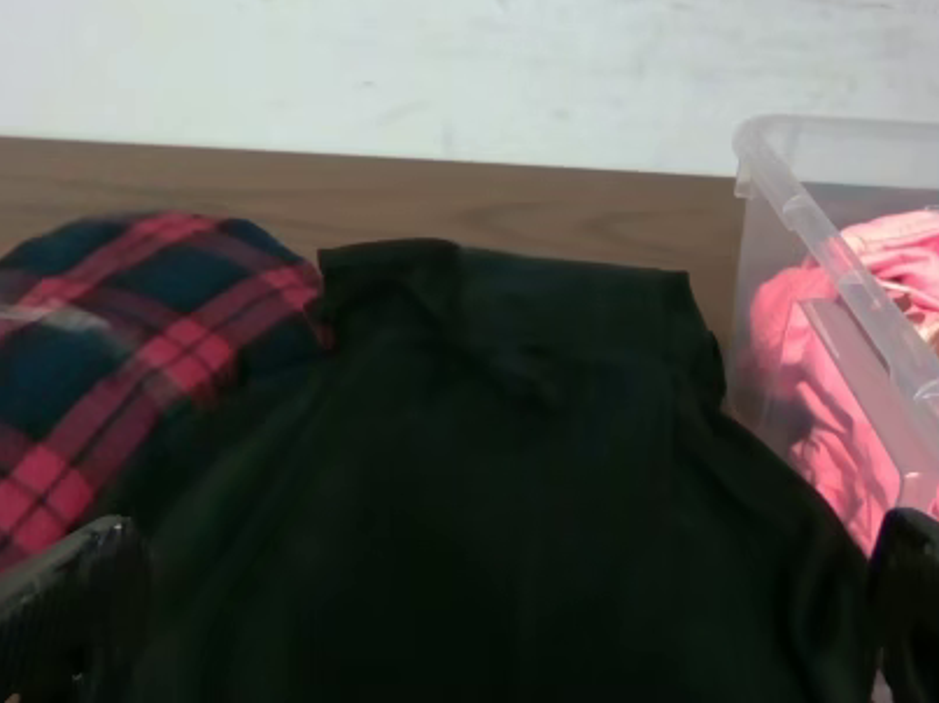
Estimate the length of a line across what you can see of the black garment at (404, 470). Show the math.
True size ≈ 22.5 cm
Endpoints: (168, 470), (791, 470)
Apparent size = 791 − 168 = 623 px
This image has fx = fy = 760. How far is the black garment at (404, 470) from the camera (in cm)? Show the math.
Distance = focal length × true size / apparent size = 760 × 22.5 / 623 = 27.4 cm
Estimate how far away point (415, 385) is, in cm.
31.0
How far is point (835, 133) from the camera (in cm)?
33.0
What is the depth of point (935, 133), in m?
0.332
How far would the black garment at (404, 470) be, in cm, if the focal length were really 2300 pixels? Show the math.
Distance = focal length × true size / apparent size = 2300 × 22.5 / 623 = 83.1 cm
